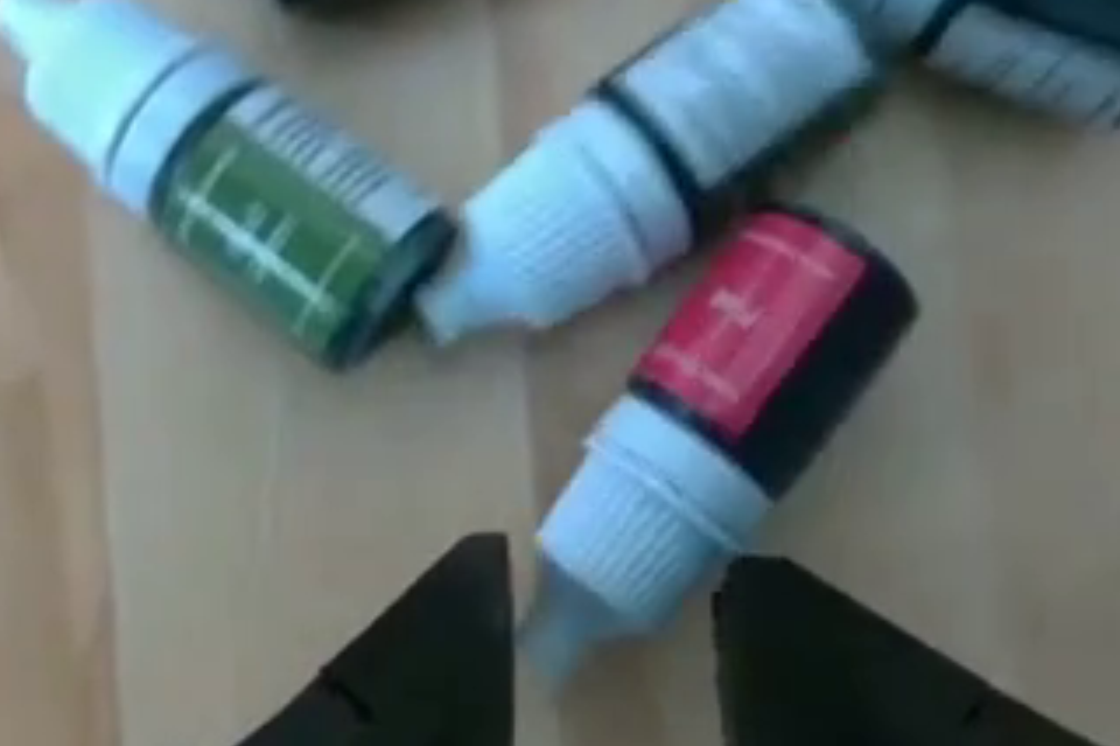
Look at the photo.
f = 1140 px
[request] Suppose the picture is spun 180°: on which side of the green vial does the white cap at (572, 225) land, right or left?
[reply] left
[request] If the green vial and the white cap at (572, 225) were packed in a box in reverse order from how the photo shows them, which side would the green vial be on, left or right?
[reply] right
